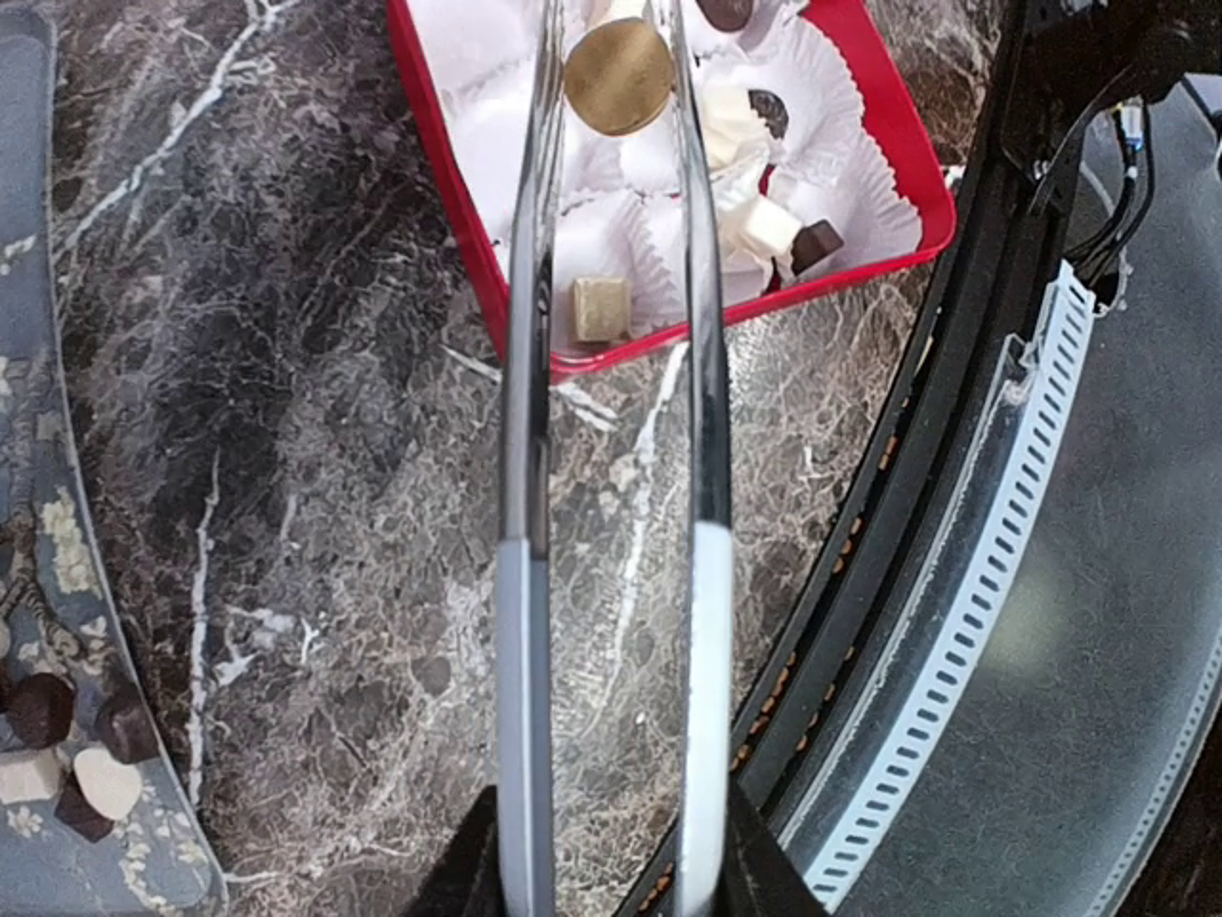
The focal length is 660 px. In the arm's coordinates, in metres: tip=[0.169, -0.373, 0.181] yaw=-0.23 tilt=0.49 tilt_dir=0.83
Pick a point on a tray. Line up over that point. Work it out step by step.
Tray: at (155, 868)
Spot straight below the gripper: (503, 604)
Offset right in the image ≈ -0.171 m
Offset up in the image ≈ -0.126 m
Image right, in the arm's axes = (cos(yaw), sin(yaw)) = (cos(-0.23), sin(-0.23)) = (0.974, -0.228)
Image up, in the arm's axes = (-sin(yaw), cos(yaw)) = (0.228, 0.974)
Move = offset right * image right + offset up * image up = -0.171 * (0.974, -0.228) + (-0.126) * (0.228, 0.974) = (-0.195, -0.084) m
Target = tip + move = (0.169, -0.373) + (-0.195, -0.084) = (-0.026, -0.457) m
Length of the move = sqrt((-0.195)^2 + (-0.084)^2) = 0.212 m
Lined up to begin with (within 0.02 m)? 0.212 >= 0.02, so no
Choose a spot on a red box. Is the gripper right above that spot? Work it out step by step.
Red box: at (892, 123)
Spot straight below the gripper: (503, 604)
Offset right in the image ≈ 0.154 m
Offset up in the image ≈ 0.193 m
Image right, in the arm's axes = (cos(yaw), sin(yaw)) = (cos(-0.23), sin(-0.23)) = (0.974, -0.228)
Image up, in the arm's axes = (-sin(yaw), cos(yaw)) = (0.228, 0.974)
Move = offset right * image right + offset up * image up = 0.154 * (0.974, -0.228) + 0.193 * (0.228, 0.974) = (0.194, 0.153) m
Target = tip + move = (0.169, -0.373) + (0.194, 0.153) = (0.363, -0.220) m
Length of the move = sqrt(0.194^2 + 0.153^2) = 0.247 m
Lined up (within 0.02 m)? 0.247 >= 0.02, so no
